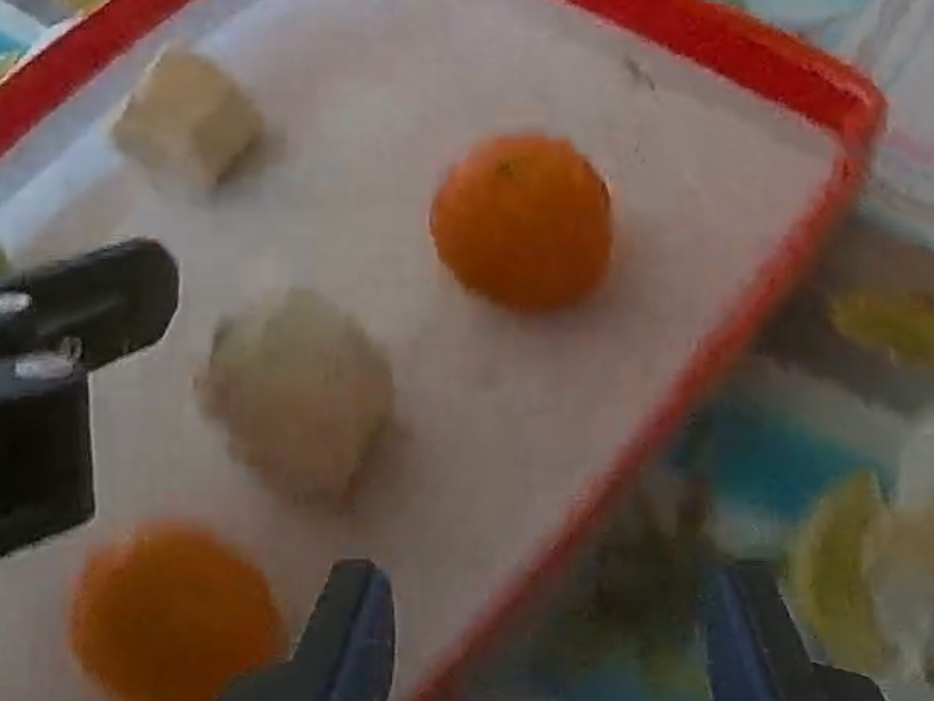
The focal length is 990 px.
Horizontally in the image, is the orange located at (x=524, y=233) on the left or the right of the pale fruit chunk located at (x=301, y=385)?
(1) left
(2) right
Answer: 2
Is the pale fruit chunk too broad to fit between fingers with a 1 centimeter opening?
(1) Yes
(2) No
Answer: 1
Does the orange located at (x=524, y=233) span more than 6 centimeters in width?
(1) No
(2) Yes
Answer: 1
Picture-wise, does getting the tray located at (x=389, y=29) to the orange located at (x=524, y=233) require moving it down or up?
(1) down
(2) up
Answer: 1
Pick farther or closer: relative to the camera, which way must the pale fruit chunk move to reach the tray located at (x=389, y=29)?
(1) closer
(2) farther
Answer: 2
